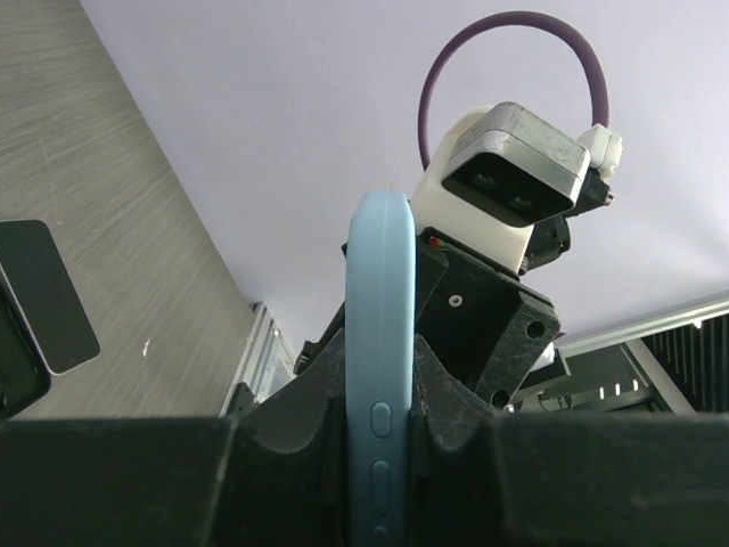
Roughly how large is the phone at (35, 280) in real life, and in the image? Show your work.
Real span ≈ 14.5 cm
Endpoints: (8, 221), (76, 365)
Apparent span = √((76 - 8)² + (365 - 221)²) = 159 px
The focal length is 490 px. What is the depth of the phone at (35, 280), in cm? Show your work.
Depth = focal length × real span / apparent span = 490 × 14.5 / 159 = 44.7 cm
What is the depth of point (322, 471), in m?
0.070
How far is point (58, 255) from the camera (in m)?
0.485
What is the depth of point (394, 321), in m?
0.089
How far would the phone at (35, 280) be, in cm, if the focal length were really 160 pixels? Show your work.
Depth = focal length × real span / apparent span = 160 × 14.5 / 159 = 14.6 cm
